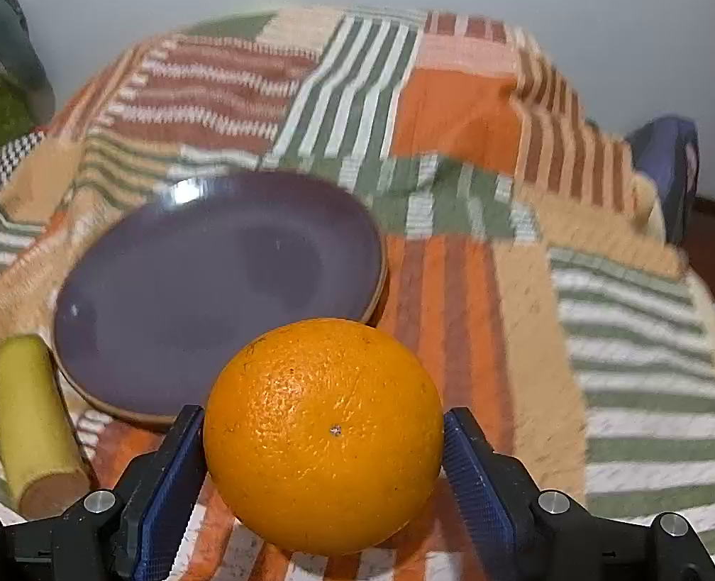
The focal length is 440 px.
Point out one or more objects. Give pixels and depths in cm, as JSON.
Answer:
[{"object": "plate", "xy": [208, 292], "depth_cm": 23.3}, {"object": "yellow banana-like fruit", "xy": [35, 427], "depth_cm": 13.8}]

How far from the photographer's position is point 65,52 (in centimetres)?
109.1

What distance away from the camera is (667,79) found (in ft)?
3.398

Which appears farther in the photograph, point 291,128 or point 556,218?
point 291,128

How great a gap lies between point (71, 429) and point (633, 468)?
251 millimetres

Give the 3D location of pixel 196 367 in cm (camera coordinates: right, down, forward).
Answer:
(-7.4, 3.5, 18.9)

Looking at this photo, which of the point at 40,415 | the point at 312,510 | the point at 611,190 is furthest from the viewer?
the point at 611,190

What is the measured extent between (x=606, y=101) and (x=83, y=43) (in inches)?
67.25

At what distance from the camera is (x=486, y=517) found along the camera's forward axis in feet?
0.256

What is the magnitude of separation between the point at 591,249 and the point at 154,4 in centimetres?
136.2

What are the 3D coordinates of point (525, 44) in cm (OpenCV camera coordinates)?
(23.0, -32.8, 48.9)

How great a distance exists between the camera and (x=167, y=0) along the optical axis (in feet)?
3.323

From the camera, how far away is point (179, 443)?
0.092 metres

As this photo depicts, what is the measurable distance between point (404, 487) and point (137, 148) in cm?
38.0

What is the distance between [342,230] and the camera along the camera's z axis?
0.248 metres

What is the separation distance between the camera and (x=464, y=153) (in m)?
0.336

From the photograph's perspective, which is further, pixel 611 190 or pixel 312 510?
pixel 611 190

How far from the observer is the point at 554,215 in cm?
27.9
